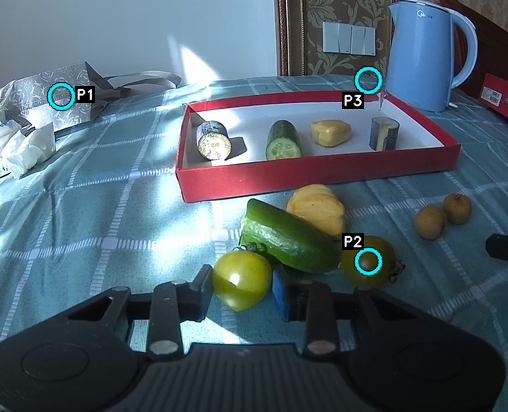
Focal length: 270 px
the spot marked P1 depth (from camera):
38.1 cm
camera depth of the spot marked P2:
14.4 cm
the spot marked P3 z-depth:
57.6 cm
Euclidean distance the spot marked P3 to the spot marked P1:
68.6 cm
